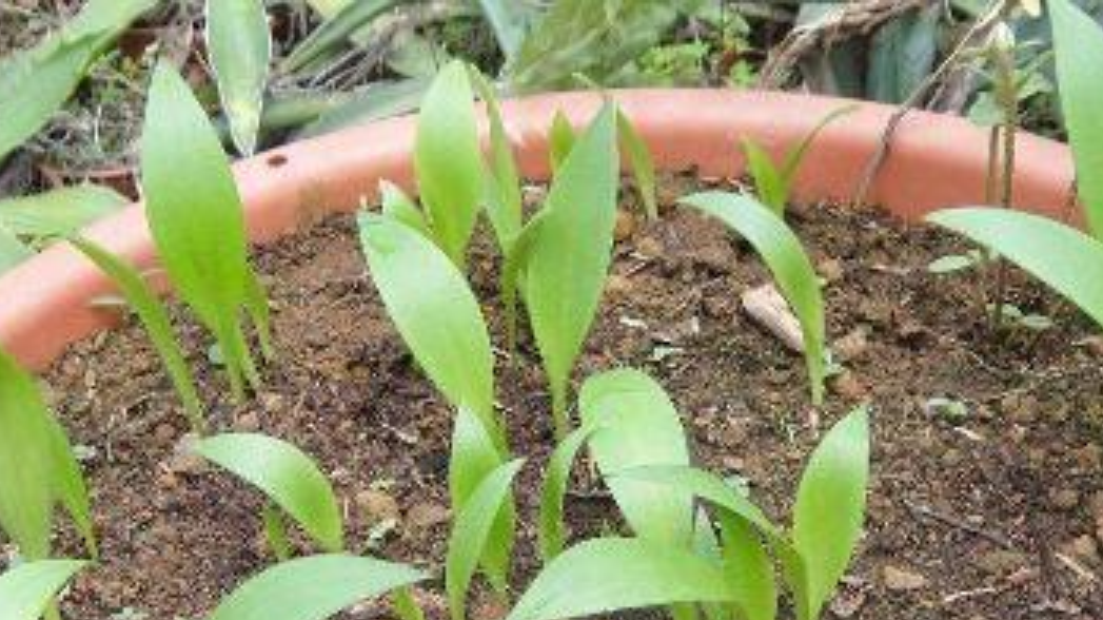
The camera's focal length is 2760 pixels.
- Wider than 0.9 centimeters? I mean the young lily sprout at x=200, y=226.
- Yep.
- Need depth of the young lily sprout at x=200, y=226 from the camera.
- 0.697 meters.
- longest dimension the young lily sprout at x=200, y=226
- 0.083 meters.
